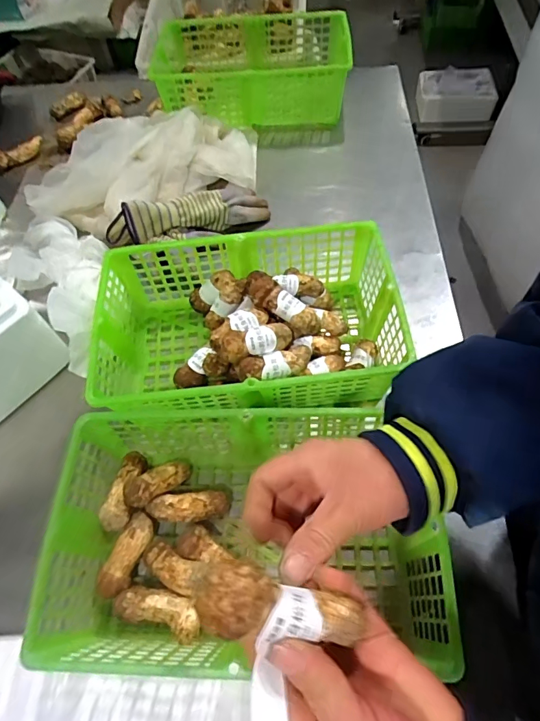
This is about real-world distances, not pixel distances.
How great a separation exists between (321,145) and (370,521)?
2.321 feet

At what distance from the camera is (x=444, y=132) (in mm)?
1648

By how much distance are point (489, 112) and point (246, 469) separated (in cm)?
178.9

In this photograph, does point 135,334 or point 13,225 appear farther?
point 13,225

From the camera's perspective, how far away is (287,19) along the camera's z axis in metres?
0.792

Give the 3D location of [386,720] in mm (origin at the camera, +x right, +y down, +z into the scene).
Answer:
(53, 164, 203)

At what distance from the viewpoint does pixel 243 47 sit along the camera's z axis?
0.838 m

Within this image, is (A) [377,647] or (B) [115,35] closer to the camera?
(A) [377,647]

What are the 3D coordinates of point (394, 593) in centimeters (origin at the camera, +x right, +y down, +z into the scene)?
(12.2, 22.8, 43.6)

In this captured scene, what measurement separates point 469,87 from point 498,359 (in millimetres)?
1826

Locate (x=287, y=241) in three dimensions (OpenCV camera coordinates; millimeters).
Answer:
(23, -151, 565)

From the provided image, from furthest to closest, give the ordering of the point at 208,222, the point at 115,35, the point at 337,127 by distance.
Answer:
the point at 115,35 → the point at 337,127 → the point at 208,222

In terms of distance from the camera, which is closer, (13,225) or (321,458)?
(321,458)

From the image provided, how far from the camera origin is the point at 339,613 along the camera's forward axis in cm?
22.9

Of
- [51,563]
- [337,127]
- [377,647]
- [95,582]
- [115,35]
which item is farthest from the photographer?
[115,35]

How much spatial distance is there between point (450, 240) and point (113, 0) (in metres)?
1.788

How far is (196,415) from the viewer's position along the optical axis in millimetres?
447

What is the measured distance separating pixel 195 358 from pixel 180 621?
0.912ft

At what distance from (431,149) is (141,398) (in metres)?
1.666

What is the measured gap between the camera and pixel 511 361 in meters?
0.266

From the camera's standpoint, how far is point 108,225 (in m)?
0.663

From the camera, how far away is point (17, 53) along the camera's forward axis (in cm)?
188.9

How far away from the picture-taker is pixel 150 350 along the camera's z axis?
1.967 feet
